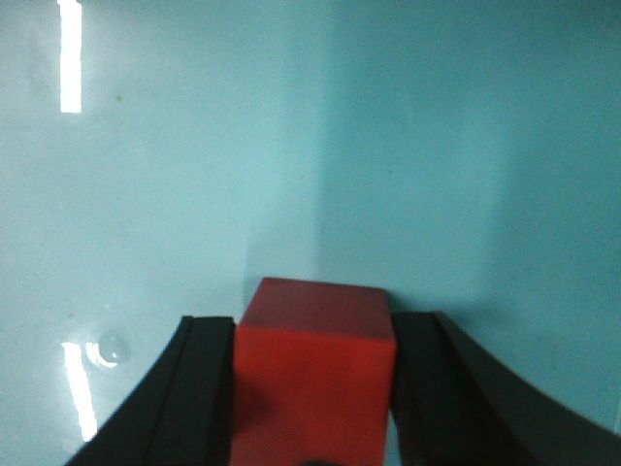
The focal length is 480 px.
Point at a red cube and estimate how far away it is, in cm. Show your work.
Pixel: (315, 347)
Endpoints: (234, 371), (391, 376)
Span in the image = √((391 − 234)² + (376 − 371)²) = 157 px
Actual span ≈ 3.3 cm
Depth = focal length × actual span / span in the image = 480 × 3.3 / 157 = 10.1 cm
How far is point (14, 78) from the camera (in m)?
0.129
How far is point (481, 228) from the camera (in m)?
0.129
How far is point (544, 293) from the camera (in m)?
0.130
